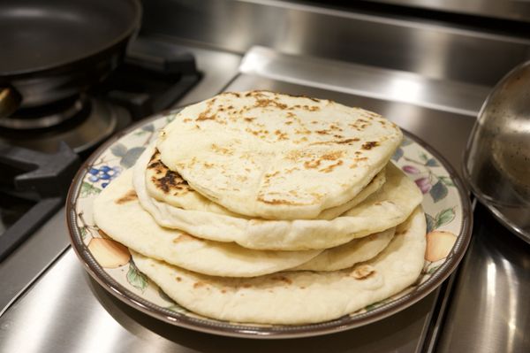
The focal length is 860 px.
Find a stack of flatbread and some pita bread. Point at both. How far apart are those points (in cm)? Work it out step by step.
Stack of flatbread: at (271, 211), depth ~ 53.8 cm
Pita bread: at (297, 285), depth ~ 55.5 cm
Difference in the image plane ~ 5.2 cm
Depth difference = 55.5 - 53.8 = 1.7 cm
Straight-line distance = sqrt(difference in the image plane**2 + depth difference**2) = sqrt(5.2**2 + 1.7**2) = 5.5 cm
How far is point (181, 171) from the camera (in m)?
0.58
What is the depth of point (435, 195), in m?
0.65
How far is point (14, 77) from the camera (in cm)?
69.3
